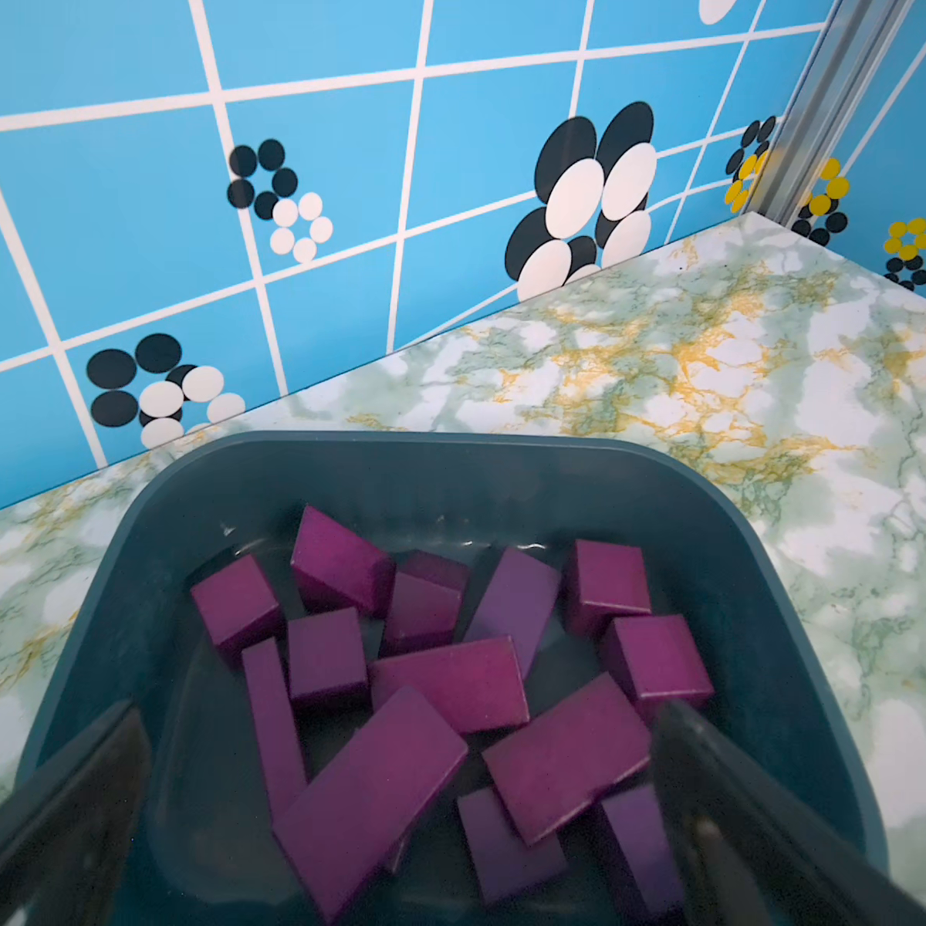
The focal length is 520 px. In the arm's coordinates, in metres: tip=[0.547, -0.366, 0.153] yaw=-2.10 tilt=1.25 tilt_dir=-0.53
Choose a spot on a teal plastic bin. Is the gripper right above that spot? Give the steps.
Teal plastic bin: pixel (423, 453)
Where the gripper would land: (389, 824)
Error right in the picture ~ 0.016 m
Error up in the picture ~ 0.124 m
Picture right, in the arm's axes = (cos(yaw), sin(yaw)) = (cos(-2.10), sin(-2.10)) = (-0.505, -0.863)
Picture up, in the arm's axes = (-sin(yaw), cos(yaw)) = (0.863, -0.505)
Move = error right * picture right + error up * picture up = 0.016 * (-0.505, -0.863) + 0.124 * (0.863, -0.505) = (0.099, -0.076) m
New position = tip + move = (0.547, -0.366) + (0.099, -0.076) = (0.646, -0.442) m
Length of the move = sqrt(0.099**2 + (-0.076)**2) = 0.125 m
Lined up (within 0.02 m)? 0.125 >= 0.02, so no
